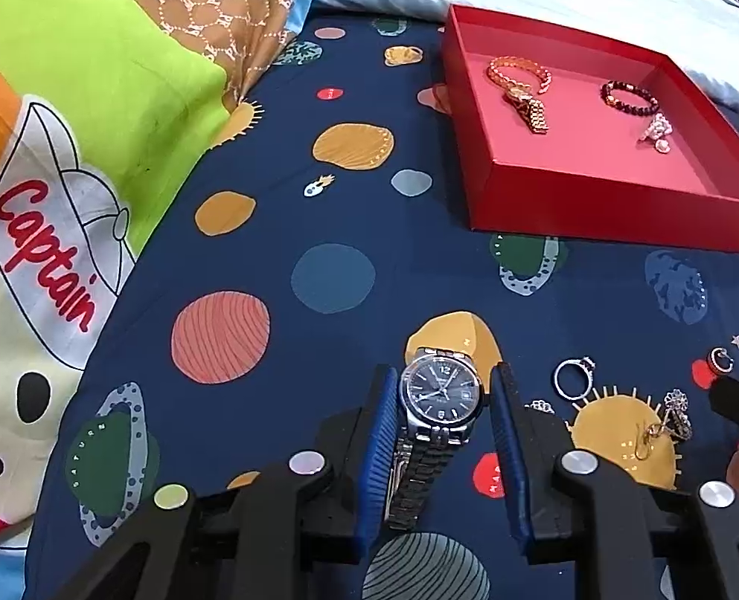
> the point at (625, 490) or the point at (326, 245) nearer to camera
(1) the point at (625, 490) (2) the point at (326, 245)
(1)
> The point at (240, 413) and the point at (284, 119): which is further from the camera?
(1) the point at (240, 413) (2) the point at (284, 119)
(2)
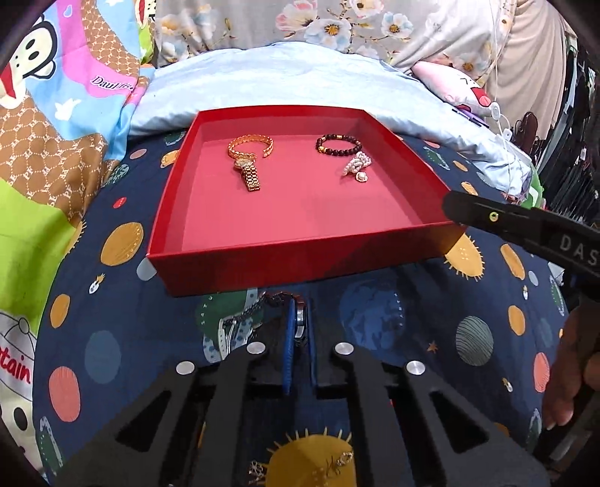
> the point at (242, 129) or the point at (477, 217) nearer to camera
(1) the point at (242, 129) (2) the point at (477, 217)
(2)
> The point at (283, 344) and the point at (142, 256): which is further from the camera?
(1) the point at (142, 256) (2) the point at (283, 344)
(1)
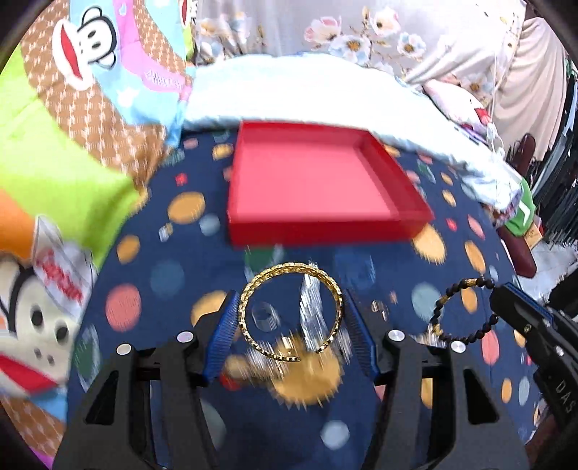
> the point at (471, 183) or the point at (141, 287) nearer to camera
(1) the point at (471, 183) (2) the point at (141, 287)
(2)
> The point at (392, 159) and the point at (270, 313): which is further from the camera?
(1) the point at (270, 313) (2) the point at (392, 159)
(2)
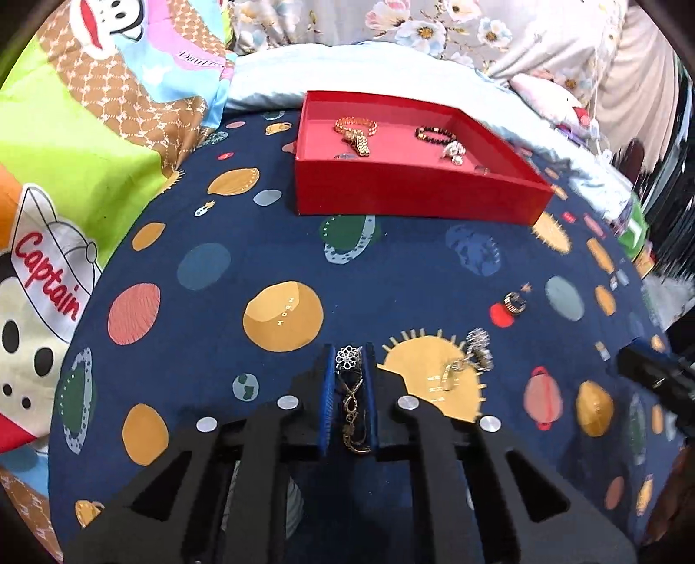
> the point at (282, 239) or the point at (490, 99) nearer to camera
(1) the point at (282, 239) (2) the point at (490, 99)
(1)
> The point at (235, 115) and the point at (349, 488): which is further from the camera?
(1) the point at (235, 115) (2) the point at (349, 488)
(1)
